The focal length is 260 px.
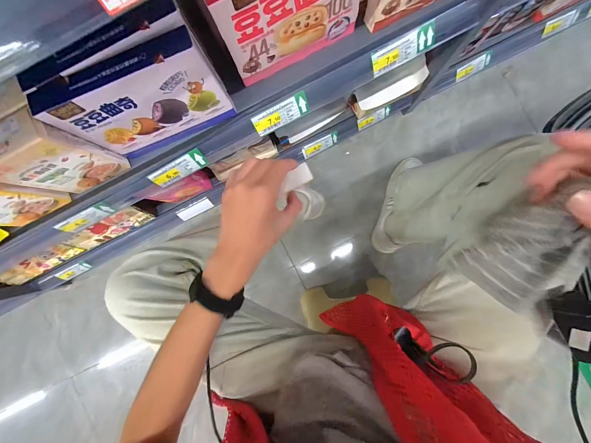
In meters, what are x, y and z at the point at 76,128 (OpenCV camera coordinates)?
(-0.263, -0.112, 0.309)

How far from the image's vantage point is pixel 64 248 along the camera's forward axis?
656 mm

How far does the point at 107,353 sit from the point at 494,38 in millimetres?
1483

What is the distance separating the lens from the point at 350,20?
0.366 m

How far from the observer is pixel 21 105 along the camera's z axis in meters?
0.280

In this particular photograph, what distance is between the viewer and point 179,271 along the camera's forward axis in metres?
0.448

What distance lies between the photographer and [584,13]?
26.92 inches

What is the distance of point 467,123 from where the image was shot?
0.792 m

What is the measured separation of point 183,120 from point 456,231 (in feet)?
1.371

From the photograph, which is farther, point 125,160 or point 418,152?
point 418,152

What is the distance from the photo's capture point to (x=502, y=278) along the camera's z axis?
214 millimetres

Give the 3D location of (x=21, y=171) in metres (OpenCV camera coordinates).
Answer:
(-0.329, -0.060, 0.308)

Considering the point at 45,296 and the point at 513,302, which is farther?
the point at 45,296

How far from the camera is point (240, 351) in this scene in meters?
0.421

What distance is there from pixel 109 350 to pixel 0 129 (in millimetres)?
892

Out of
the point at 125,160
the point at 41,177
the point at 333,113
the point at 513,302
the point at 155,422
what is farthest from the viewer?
the point at 333,113

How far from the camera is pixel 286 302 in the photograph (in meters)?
0.828

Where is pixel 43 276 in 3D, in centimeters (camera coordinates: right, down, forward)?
(-72.0, 15.7, 73.4)

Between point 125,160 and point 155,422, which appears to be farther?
point 125,160

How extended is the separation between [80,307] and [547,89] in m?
1.661

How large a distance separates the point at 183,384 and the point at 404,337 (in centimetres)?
28.3

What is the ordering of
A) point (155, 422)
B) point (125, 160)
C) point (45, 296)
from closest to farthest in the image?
point (155, 422) < point (125, 160) < point (45, 296)

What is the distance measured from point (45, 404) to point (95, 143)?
107.8cm
